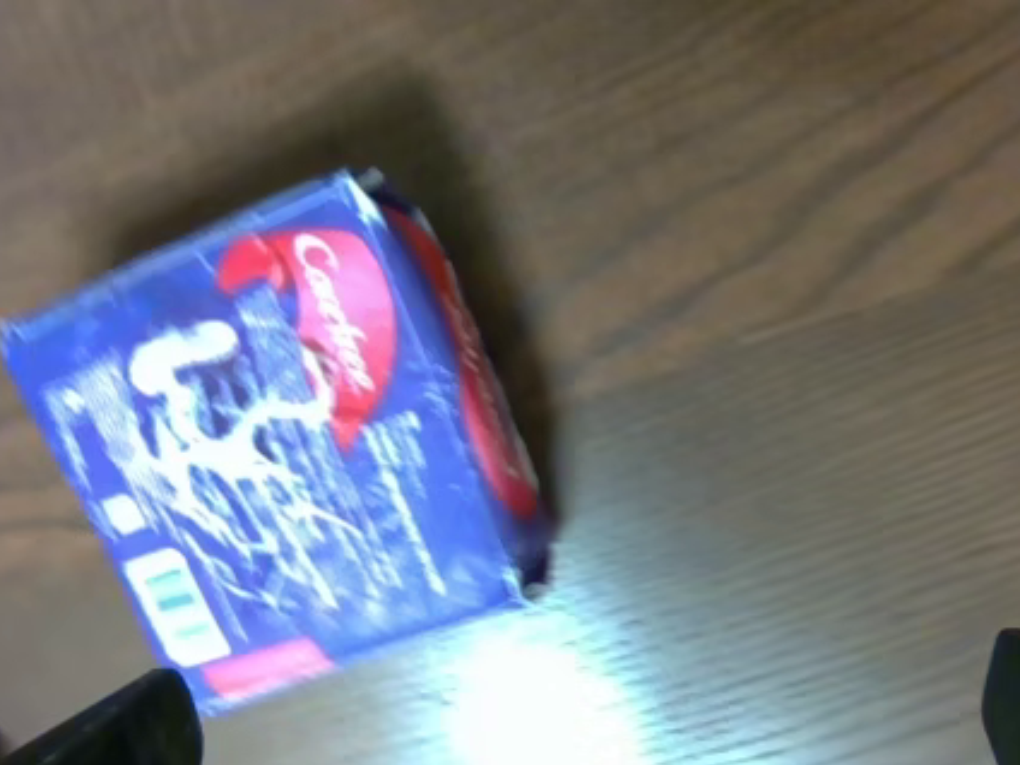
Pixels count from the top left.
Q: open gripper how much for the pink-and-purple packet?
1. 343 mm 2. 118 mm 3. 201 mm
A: 2
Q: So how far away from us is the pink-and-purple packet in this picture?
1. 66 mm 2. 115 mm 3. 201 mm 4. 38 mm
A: 3
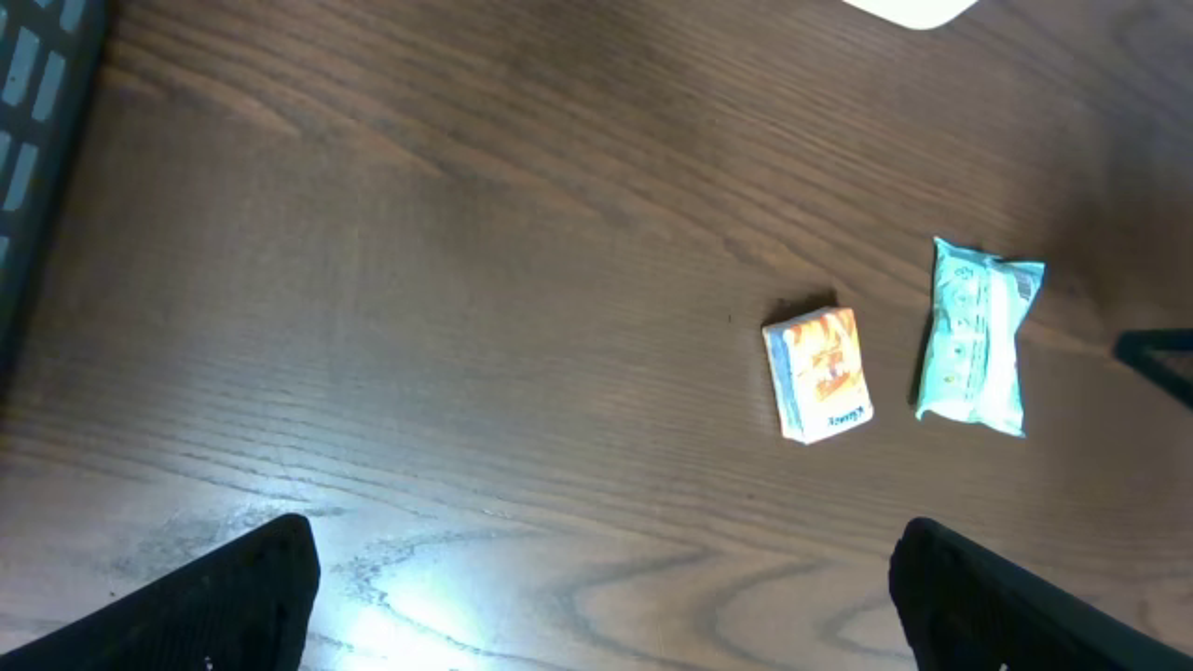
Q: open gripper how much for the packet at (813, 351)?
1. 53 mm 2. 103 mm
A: 1
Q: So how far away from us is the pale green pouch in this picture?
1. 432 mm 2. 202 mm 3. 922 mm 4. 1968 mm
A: 1
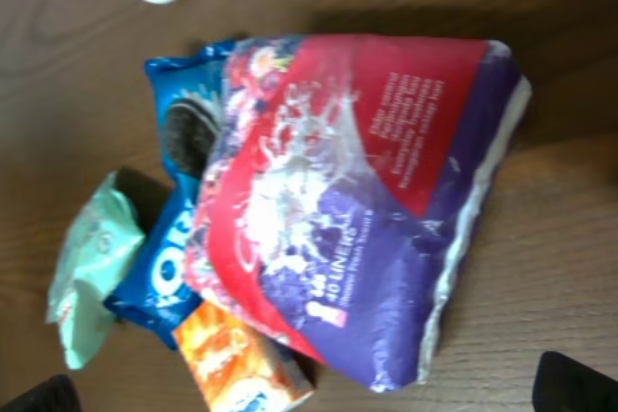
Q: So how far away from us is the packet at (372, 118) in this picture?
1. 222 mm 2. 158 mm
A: 2
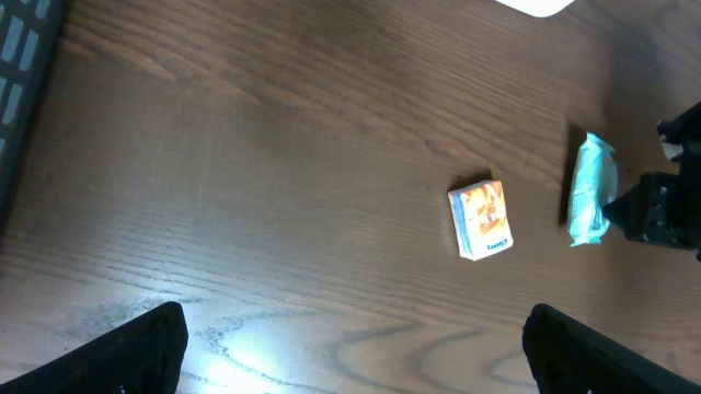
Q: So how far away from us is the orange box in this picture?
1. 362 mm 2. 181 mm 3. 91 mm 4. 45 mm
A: 1
